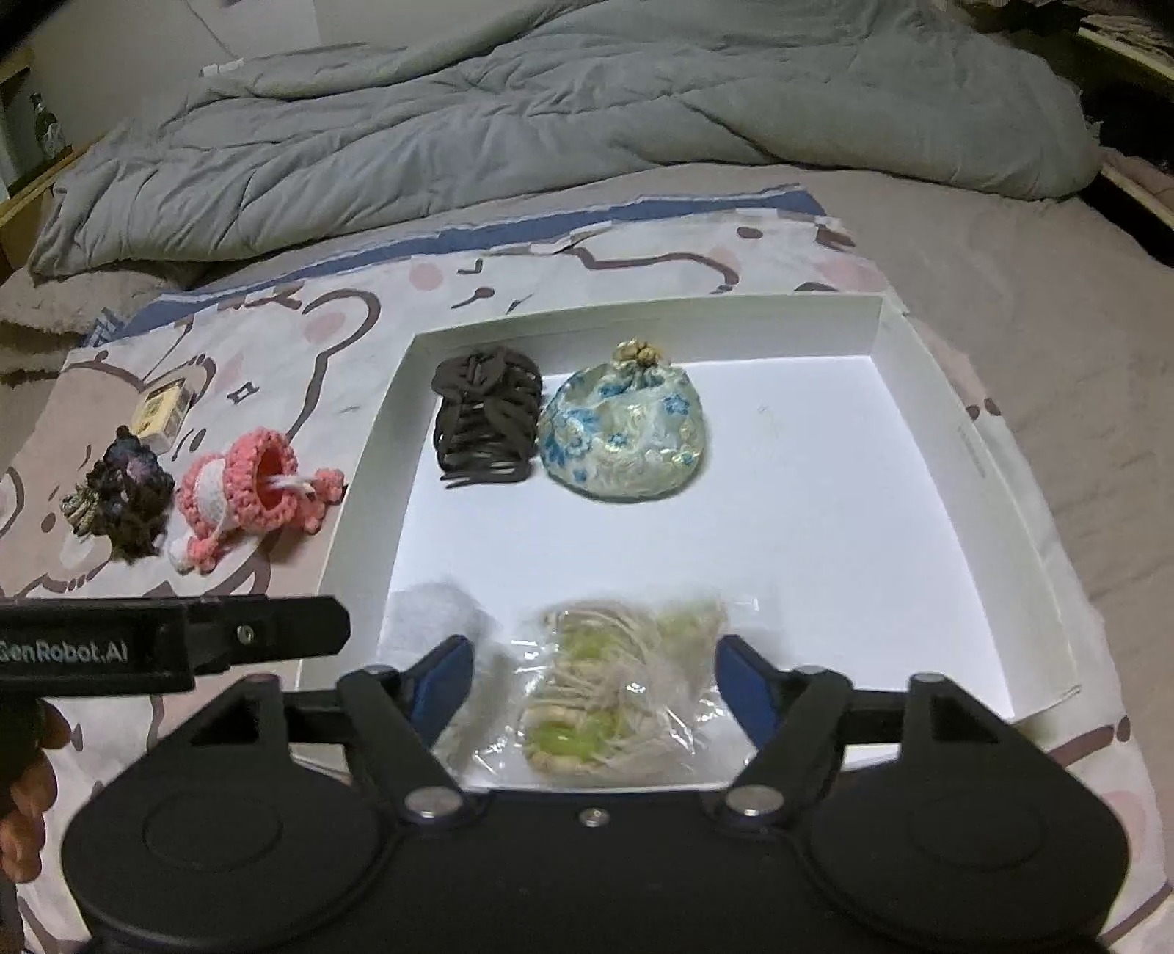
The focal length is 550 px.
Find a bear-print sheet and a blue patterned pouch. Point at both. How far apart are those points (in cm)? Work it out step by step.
Bear-print sheet: pixel (303, 359), depth: about 39.7 cm
Blue patterned pouch: pixel (621, 432), depth: about 27.8 cm
Difference in the image plane: about 27.3 cm
Depth difference = 39.7 - 27.8 = 11.9 cm
Straight-line distance = sqrt(difference in the image plane^2 + depth difference^2) = sqrt(27.3^2 + 11.9^2) = 29.8 cm
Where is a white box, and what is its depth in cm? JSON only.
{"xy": [850, 505], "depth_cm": 26.7}
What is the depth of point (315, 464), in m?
0.328
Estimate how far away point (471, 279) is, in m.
0.436
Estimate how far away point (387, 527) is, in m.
0.277
